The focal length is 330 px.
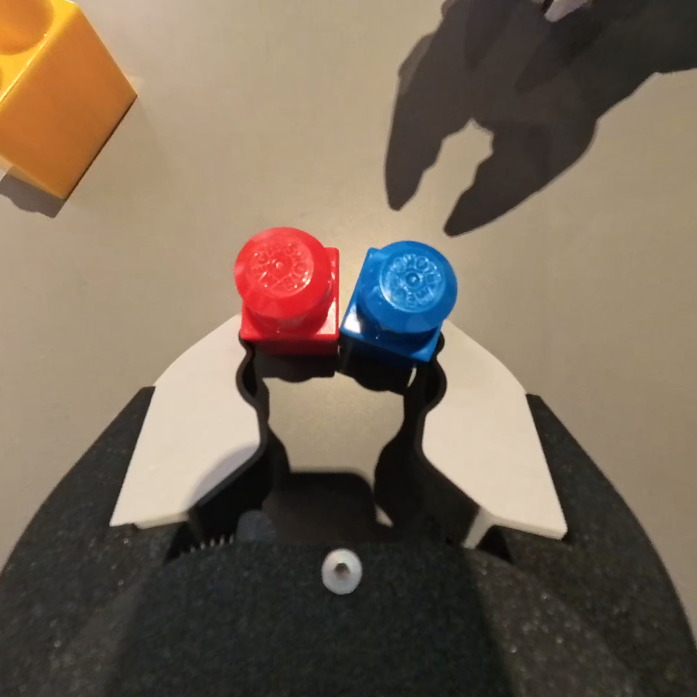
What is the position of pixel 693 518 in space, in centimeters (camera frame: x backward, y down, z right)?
(-13.7, 6.9, 14.0)

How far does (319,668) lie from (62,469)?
143mm

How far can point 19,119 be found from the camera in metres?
0.121

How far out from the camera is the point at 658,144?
0.537 feet

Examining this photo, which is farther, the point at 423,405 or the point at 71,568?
the point at 423,405

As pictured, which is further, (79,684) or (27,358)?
(27,358)

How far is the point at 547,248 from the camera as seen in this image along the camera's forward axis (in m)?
0.154

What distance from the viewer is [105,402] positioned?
0.136m

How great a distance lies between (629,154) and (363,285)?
6.68 inches

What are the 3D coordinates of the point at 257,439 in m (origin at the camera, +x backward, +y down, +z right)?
(-0.075, 0.021, -0.021)

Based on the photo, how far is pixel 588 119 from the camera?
0.165 m

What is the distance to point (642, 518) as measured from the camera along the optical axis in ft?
0.448

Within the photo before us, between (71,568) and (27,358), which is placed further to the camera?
(27,358)

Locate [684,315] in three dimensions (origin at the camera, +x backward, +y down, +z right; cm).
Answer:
(-15.0, -1.5, 15.1)

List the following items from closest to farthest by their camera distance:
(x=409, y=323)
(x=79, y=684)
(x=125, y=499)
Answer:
(x=79, y=684), (x=125, y=499), (x=409, y=323)

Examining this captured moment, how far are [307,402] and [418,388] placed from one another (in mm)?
47

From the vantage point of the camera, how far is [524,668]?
0.137 feet

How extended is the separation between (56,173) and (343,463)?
0.174m

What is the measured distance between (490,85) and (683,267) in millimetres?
127

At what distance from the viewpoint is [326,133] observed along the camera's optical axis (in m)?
0.159

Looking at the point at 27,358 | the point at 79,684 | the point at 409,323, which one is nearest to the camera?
the point at 79,684

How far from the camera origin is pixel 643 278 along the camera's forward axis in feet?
0.501

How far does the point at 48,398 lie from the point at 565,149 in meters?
0.260
